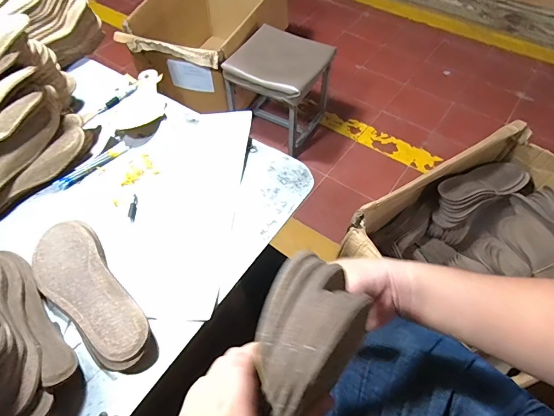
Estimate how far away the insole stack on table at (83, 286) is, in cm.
48.2
